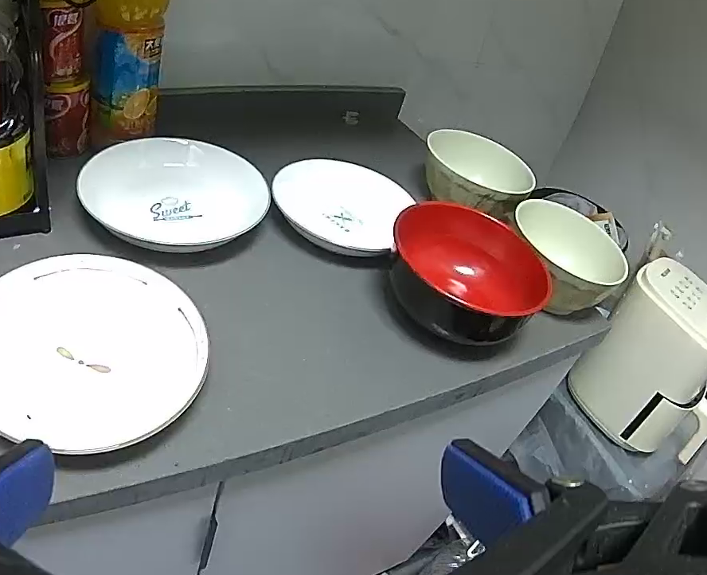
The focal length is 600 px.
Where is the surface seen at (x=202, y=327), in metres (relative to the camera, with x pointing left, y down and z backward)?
(0.114, 0.031, -0.445)

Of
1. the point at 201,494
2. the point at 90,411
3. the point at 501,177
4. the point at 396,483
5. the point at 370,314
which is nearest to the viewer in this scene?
the point at 90,411

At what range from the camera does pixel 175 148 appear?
0.628 meters

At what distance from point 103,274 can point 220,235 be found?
13.0 centimetres

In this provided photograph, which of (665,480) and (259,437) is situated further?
(665,480)

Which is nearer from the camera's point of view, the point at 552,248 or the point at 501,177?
the point at 552,248

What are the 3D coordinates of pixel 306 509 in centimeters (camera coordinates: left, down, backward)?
(4.1, 21.9, -56.4)

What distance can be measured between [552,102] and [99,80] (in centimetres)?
89.4

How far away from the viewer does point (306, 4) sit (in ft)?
2.380

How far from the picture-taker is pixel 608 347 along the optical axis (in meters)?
0.839

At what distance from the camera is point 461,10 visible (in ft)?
2.834

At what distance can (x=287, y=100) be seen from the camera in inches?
31.29

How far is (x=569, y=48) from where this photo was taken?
1.059 metres

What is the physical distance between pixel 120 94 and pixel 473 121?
2.179ft

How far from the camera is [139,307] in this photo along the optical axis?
464 millimetres

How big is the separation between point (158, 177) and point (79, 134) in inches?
4.46

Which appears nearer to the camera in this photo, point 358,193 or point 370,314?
point 370,314

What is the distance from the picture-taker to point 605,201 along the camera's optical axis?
47.30 inches

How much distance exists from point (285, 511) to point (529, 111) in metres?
0.903

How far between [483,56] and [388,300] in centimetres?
58.5

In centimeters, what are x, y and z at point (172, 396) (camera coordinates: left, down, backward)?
(12.6, 7.7, -40.2)

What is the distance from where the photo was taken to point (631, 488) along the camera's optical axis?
804mm

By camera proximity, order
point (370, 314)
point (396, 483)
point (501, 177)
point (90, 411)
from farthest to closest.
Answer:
1. point (501, 177)
2. point (396, 483)
3. point (370, 314)
4. point (90, 411)
